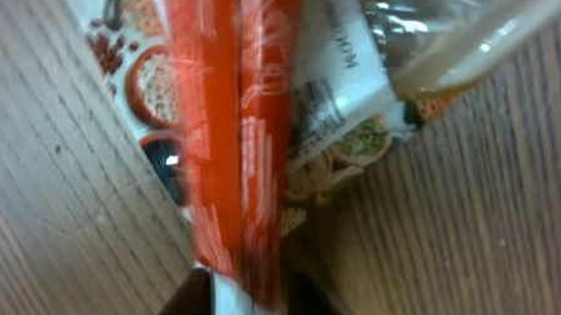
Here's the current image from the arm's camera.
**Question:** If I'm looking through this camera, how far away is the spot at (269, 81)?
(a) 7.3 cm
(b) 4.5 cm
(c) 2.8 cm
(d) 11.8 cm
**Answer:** (a) 7.3 cm

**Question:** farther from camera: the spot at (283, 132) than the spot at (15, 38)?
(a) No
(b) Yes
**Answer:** (a) No

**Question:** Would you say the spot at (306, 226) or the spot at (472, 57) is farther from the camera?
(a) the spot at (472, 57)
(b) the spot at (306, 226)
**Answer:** (b) the spot at (306, 226)

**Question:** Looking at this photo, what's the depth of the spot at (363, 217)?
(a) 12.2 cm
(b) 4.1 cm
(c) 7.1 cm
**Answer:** (a) 12.2 cm

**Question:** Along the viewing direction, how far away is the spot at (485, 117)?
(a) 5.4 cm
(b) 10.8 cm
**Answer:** (b) 10.8 cm

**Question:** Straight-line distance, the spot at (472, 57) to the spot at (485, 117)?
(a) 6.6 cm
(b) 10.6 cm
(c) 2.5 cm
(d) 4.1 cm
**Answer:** (c) 2.5 cm

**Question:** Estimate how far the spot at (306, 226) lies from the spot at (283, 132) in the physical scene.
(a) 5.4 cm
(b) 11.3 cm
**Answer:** (a) 5.4 cm

